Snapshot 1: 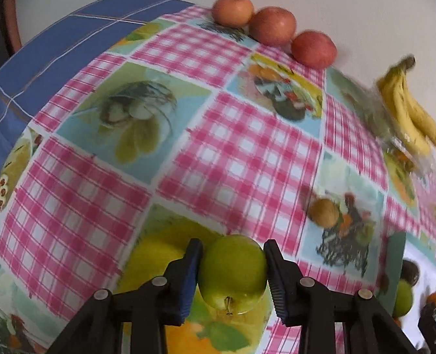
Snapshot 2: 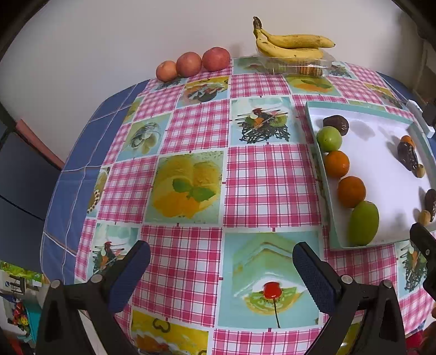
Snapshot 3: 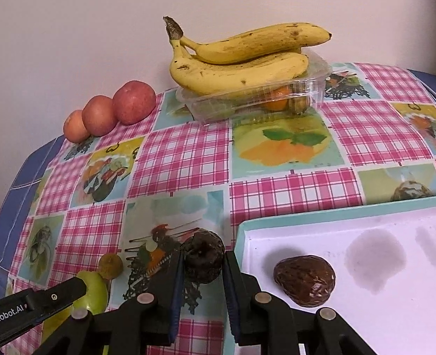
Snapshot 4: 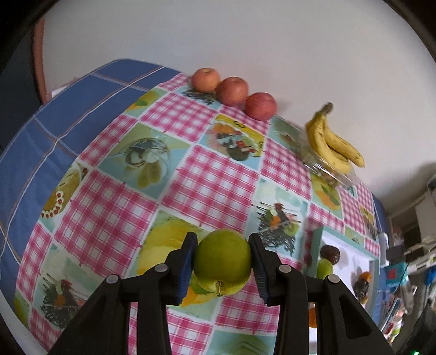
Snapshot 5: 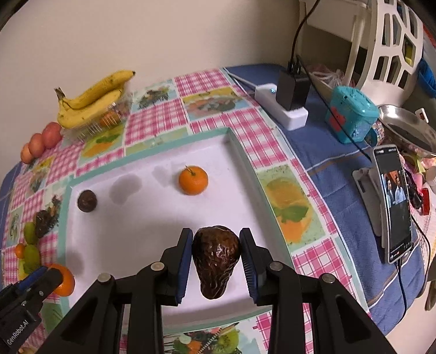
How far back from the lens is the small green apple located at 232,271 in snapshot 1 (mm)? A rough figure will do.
84
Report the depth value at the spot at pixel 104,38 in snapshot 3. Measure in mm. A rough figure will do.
293
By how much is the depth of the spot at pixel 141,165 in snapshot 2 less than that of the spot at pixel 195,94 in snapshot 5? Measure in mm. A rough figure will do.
79
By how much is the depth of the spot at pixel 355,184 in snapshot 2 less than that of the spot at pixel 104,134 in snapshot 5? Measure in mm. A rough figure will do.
168
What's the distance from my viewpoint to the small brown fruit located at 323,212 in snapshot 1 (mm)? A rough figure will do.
137
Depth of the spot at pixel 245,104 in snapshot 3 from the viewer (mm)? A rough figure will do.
226
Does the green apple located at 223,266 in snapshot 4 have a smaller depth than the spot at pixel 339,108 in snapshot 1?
yes
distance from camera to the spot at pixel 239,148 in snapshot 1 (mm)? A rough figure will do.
163
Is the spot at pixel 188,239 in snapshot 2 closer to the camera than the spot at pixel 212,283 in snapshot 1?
no
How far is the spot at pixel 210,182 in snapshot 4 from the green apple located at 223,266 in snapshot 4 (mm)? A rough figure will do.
166
